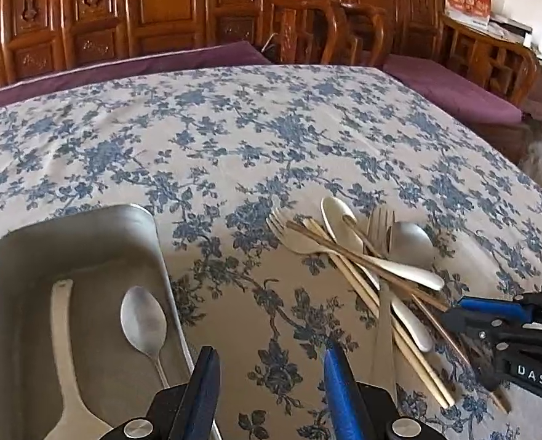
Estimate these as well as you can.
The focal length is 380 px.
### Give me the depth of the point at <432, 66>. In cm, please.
132.3

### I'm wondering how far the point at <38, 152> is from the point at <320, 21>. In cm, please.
76.9

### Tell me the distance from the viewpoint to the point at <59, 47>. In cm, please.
103.1

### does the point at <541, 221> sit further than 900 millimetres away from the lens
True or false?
False.

